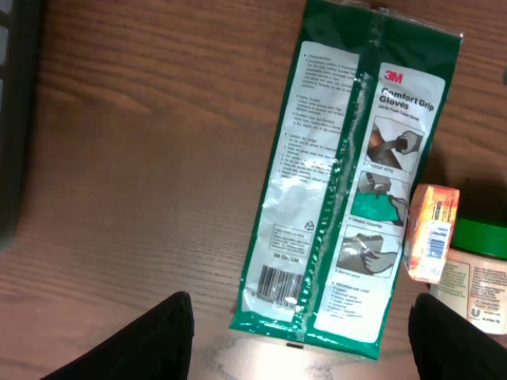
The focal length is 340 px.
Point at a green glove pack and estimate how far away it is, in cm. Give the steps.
Pixel: (375, 57)
Opposite edges: (270, 159), (410, 193)
Apparent span = sqrt((410 - 270)^2 + (193 - 159)^2) = 144 px
Real span: about 12.5 cm
Distance = focal length * real span / apparent span = 340 * 12.5 / 144 = 29.5 cm
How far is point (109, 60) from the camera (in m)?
0.292
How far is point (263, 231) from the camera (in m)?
0.301
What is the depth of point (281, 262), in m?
0.300
